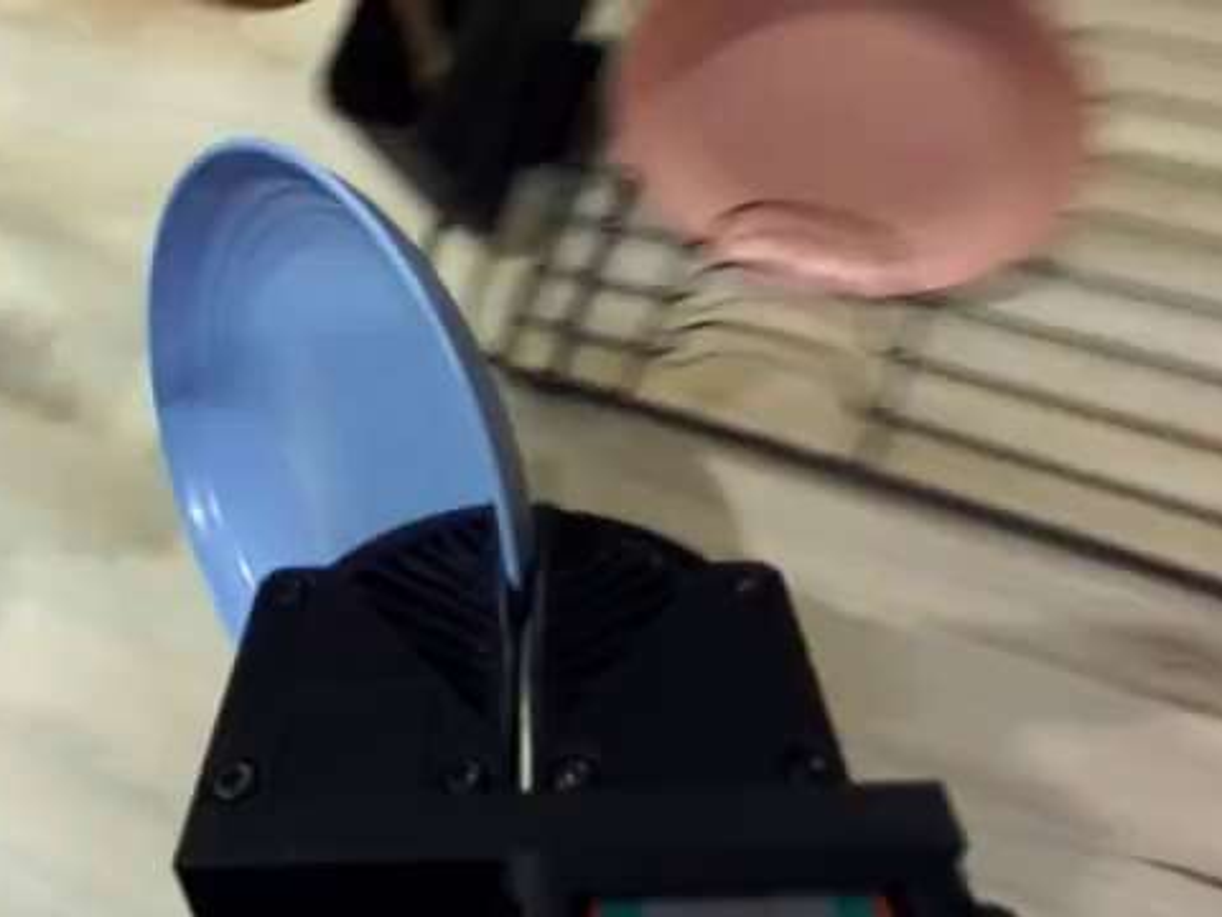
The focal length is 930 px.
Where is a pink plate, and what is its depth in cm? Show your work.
Location: (851, 131)
Opposite edges: (614, 147), (1080, 147)
Size in the image = 1080 - 614 = 466 px
Actual size ≈ 17.4 cm
Depth = focal length · actual size / size in the image = 930 · 17.4 / 466 = 34.7 cm
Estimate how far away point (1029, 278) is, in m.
0.414
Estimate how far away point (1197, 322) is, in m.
0.395
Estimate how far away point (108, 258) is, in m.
0.533
